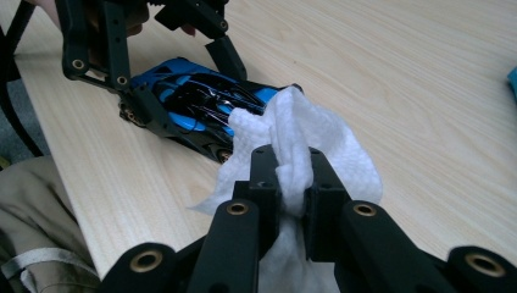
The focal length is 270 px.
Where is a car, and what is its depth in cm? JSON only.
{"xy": [198, 94], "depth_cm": 18.8}
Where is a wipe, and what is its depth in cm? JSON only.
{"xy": [296, 125], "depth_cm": 9.6}
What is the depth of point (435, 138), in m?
0.200
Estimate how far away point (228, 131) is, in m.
0.176
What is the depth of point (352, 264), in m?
0.062
